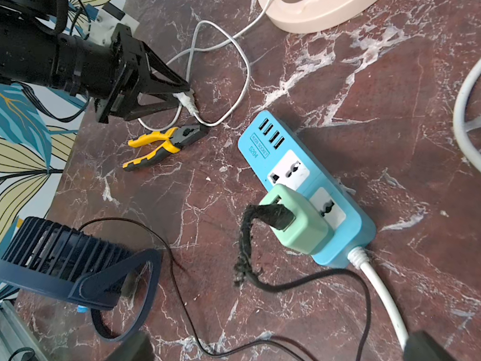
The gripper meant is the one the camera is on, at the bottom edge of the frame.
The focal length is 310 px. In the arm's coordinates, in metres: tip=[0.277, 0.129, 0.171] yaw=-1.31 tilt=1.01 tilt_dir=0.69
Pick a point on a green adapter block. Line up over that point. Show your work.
Green adapter block: pixel (306, 235)
Where the gripper would land: (404, 331)
Offset right in the image ≈ -0.040 m
Offset up in the image ≈ 0.056 m
Image right, in the arm's axes = (cos(yaw), sin(yaw)) = (cos(-1.31), sin(-1.31)) = (0.258, -0.966)
Image up, in the arm's axes = (-sin(yaw), cos(yaw)) = (0.966, 0.258)
Move = offset right × image right + offset up × image up = -0.040 × (0.258, -0.966) + 0.056 × (0.966, 0.258) = (0.044, 0.053) m
Goal = tip + move = (0.277, 0.129) + (0.044, 0.053) = (0.321, 0.182) m
Distance to move = √(0.044² + 0.053²) = 0.069 m
Lined up before moving (within 0.02 m)? 0.069 ≥ 0.02, so no
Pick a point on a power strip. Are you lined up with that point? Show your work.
Power strip: pixel (282, 162)
Where the gripper would land: (404, 331)
Offset right in the image ≈ -0.081 m
Offset up in the image ≈ 0.131 m
Image right, in the arm's axes = (cos(yaw), sin(yaw)) = (cos(-1.31), sin(-1.31)) = (0.258, -0.966)
Image up, in the arm's axes = (-sin(yaw), cos(yaw)) = (0.966, 0.258)
Move = offset right × image right + offset up × image up = -0.081 × (0.258, -0.966) + 0.131 × (0.966, 0.258) = (0.106, 0.112) m
Goal = tip + move = (0.277, 0.129) + (0.106, 0.112) = (0.383, 0.241) m
Distance to move = √(0.106² + 0.112²) = 0.154 m
Lined up (within 0.02 m)? 0.154 ≥ 0.02, so no
